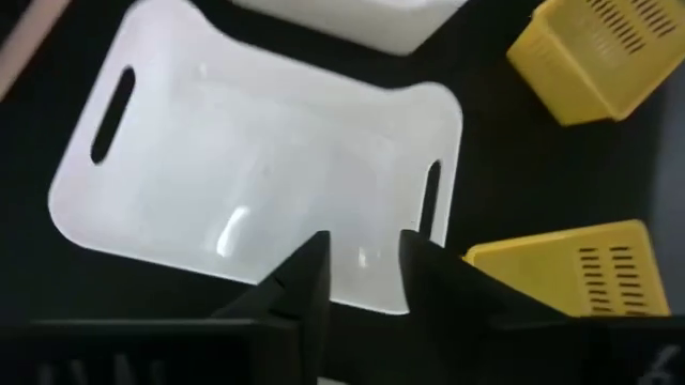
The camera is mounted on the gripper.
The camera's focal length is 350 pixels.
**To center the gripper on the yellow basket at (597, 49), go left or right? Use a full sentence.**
For alignment with the yellow basket at (597, 49), the direction of travel is right.

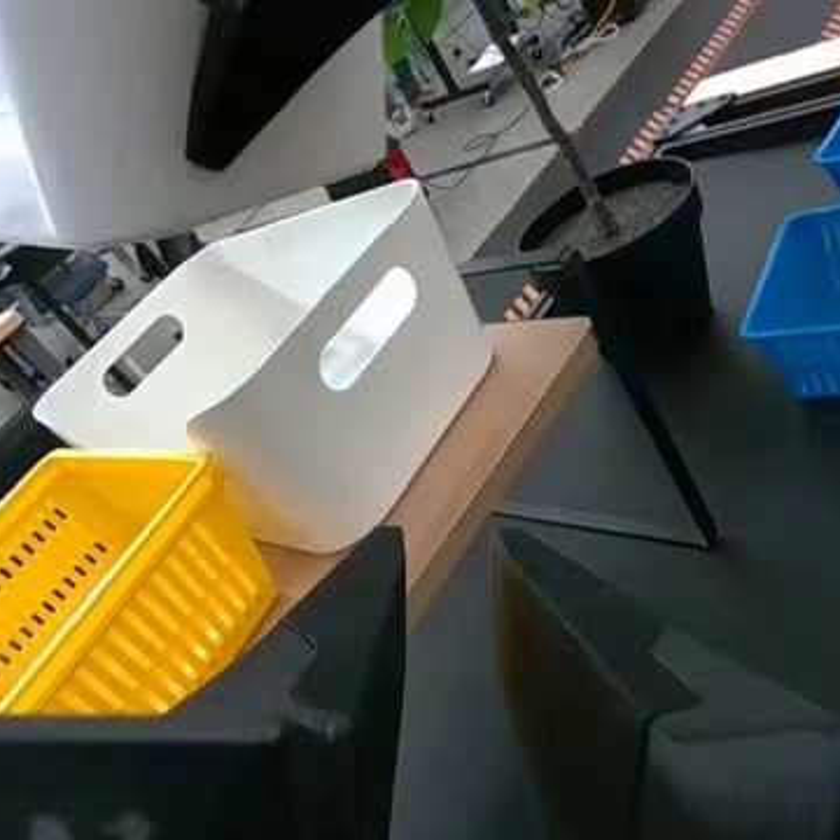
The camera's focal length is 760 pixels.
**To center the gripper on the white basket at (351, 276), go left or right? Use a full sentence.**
For alignment with the white basket at (351, 276), the direction of travel is left.

